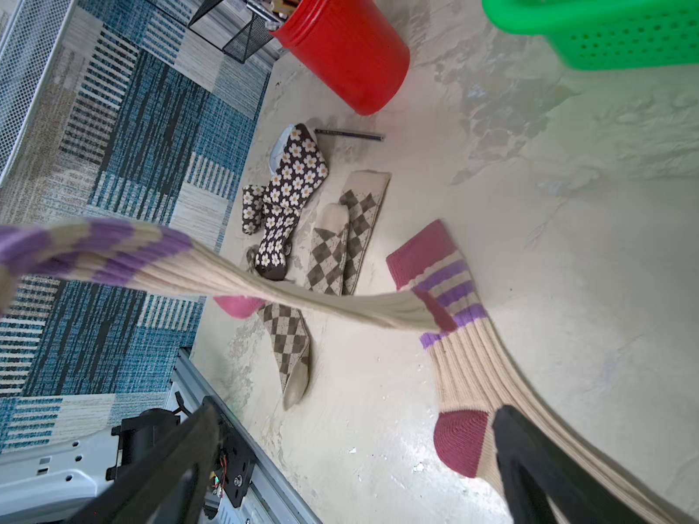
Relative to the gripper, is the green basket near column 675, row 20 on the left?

No.

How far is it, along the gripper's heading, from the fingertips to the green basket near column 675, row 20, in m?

That'd be 0.145 m.

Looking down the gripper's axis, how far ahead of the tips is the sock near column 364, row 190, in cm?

33.2 cm in the pointing direction.

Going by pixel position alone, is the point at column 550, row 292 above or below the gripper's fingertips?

In the frame, the point at column 550, row 292 is above the gripper's fingertips.

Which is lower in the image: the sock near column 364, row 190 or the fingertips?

The fingertips are lower in the image.

